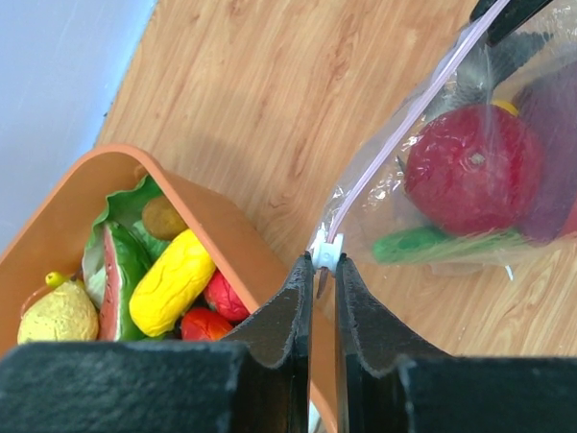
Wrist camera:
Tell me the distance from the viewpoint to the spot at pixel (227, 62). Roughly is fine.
22 inches
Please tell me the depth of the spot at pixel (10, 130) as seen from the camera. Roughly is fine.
23 inches
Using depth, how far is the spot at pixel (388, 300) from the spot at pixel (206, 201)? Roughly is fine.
8 inches
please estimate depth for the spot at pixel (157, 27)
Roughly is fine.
25 inches
